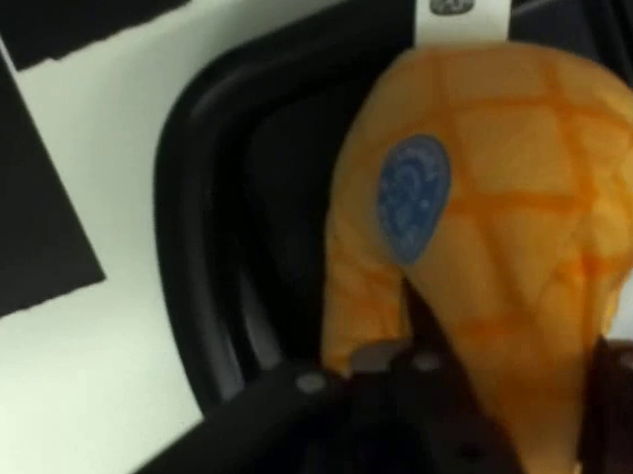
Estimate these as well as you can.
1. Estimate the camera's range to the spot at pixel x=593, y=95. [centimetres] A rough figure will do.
about 15 cm
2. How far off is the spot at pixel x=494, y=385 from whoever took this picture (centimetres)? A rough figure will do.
about 13 cm
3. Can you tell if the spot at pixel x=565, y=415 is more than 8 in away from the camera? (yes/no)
no
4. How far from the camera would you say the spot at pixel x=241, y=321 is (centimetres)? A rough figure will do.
about 20 cm
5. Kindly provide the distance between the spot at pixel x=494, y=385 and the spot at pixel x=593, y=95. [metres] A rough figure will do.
about 0.06 m
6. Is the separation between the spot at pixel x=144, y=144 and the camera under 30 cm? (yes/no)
yes
